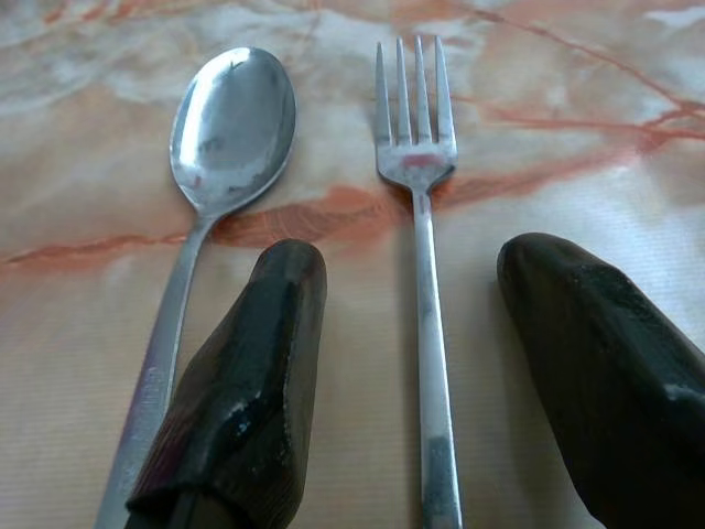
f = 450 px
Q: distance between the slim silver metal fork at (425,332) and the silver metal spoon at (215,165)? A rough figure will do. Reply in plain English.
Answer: Straight line: 8 centimeters.
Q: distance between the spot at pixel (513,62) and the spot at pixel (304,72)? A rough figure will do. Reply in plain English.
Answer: Straight line: 7 centimeters.
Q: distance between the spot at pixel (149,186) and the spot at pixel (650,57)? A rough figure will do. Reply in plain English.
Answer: Straight line: 16 centimeters.
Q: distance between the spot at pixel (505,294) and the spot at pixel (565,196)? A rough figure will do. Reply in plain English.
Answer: Straight line: 4 centimeters.
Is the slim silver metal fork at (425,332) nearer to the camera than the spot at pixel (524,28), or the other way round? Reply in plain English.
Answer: The slim silver metal fork at (425,332), it seems.
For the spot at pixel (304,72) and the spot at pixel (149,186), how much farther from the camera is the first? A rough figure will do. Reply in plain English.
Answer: That's about 2 centimeters.
